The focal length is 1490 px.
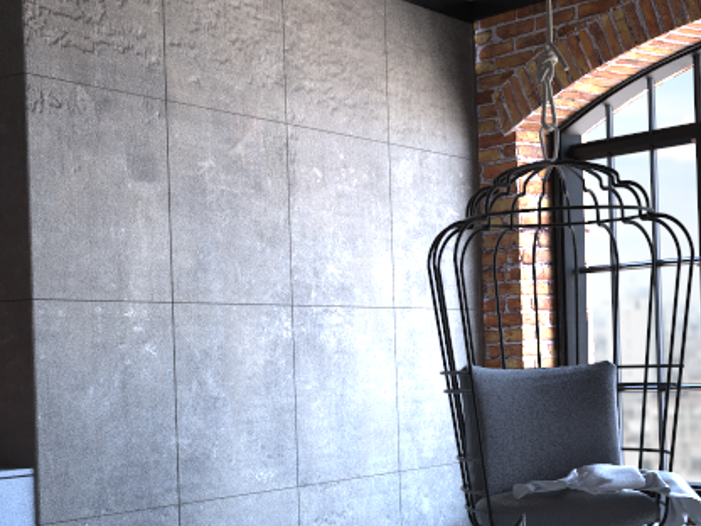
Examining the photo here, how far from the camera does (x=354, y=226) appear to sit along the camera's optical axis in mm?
5955

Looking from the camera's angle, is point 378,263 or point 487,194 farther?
point 378,263

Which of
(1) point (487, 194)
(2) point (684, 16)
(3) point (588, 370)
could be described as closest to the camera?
(1) point (487, 194)

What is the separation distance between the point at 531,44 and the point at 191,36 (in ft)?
6.79

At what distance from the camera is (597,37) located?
6.37 m

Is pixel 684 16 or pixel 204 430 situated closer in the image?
pixel 204 430

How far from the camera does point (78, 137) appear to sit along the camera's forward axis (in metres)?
4.58

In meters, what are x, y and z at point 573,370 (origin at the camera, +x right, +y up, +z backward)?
(0.72, -0.35, -4.96)

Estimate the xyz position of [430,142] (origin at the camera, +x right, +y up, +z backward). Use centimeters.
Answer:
(33, 51, -653)

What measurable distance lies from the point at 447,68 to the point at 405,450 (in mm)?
1709

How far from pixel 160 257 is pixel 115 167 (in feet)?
1.16

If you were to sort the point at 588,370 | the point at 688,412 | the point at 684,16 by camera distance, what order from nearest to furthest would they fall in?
the point at 588,370
the point at 684,16
the point at 688,412

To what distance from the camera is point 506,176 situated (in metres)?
4.80

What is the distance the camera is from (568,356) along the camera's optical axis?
6791 mm

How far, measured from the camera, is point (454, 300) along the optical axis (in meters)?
6.63

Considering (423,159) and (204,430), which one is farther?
(423,159)

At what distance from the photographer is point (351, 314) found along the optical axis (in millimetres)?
5892

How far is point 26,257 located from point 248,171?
3.91ft

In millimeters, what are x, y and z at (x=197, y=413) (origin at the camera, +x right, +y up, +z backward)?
(-511, -507, -5003)

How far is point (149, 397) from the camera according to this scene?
15.7ft

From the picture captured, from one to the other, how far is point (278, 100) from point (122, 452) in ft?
5.12

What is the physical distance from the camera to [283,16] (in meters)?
5.62

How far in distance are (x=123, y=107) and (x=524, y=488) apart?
5.68 feet
